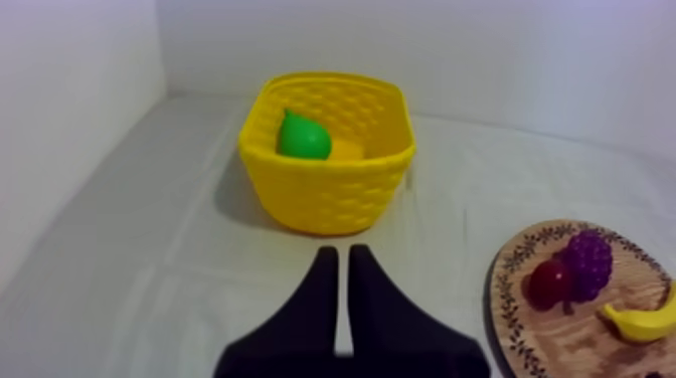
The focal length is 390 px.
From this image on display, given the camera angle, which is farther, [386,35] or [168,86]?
[168,86]

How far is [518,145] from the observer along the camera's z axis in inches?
26.22

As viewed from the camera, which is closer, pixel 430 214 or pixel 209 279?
pixel 209 279

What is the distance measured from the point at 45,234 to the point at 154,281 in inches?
8.05

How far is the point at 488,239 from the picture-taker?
1.560 feet

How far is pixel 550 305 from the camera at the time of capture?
37.4 centimetres

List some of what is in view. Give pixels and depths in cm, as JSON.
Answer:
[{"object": "board", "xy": [543, 331], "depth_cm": 35.7}, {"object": "grapes", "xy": [588, 263], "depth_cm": 37.0}, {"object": "pear", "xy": [303, 137], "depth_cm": 51.9}, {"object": "basket", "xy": [332, 191], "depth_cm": 39.7}, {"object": "banana", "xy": [644, 321], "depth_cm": 32.4}, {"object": "red fruit", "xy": [549, 284], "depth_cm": 36.6}]

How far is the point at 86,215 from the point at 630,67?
0.976 metres

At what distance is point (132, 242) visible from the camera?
1.409ft

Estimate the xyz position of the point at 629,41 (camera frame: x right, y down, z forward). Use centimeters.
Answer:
(55.9, -28.8, 54.6)

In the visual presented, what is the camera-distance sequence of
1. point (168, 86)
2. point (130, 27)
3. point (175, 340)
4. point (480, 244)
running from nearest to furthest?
point (175, 340), point (480, 244), point (130, 27), point (168, 86)

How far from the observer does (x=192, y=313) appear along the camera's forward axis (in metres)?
0.365

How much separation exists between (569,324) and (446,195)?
256 millimetres

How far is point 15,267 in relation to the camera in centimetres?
36.2

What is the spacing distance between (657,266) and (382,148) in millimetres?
457

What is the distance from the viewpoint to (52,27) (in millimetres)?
385

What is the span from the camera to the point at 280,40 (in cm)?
66.2

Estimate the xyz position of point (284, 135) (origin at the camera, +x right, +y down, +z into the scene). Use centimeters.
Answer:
(-7.3, -7.8, 52.9)
